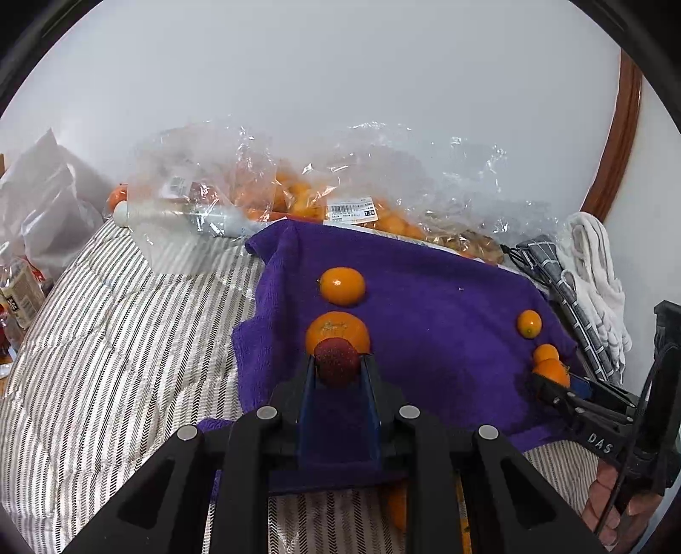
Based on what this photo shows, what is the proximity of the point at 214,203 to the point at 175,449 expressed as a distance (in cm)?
23.2

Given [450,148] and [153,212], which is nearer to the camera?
[153,212]

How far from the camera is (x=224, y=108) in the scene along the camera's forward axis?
0.870 ft

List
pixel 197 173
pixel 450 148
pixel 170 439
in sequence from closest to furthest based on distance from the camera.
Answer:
1. pixel 170 439
2. pixel 197 173
3. pixel 450 148

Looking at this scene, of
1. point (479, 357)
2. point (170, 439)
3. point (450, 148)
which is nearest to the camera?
point (170, 439)

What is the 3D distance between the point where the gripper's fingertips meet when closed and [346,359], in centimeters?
1.9

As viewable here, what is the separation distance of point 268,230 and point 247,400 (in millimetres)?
153

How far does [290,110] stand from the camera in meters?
0.283

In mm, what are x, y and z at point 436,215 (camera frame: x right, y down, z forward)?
(134, -106, 321)

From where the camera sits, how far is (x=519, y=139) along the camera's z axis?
12.58 inches

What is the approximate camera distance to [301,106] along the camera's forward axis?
281mm

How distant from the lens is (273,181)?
9.98 inches

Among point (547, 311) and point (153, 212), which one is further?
point (547, 311)

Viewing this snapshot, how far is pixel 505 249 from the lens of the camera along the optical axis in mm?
382

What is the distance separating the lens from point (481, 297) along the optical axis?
0.915 feet

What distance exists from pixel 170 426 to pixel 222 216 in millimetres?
190

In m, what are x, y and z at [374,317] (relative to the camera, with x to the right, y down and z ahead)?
(0.032, 0.018, 0.216)

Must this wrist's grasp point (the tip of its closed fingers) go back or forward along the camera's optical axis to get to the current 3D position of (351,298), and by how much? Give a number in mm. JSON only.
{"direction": "forward", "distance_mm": 74}

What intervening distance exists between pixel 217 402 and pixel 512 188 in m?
0.488

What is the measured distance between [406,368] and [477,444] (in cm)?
12.5

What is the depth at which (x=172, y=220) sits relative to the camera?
221mm

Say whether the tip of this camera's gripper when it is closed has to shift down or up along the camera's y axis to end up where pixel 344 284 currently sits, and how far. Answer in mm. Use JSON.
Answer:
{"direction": "up", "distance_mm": 43}

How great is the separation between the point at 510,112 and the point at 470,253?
27.7 cm

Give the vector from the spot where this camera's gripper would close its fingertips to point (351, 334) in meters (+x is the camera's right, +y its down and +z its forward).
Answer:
(0.009, -0.011, 0.028)

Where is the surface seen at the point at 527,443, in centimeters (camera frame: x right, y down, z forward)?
(13.1, 10.1, 12.1)

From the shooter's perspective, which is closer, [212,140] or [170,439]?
[170,439]

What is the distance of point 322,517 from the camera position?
4.03 inches
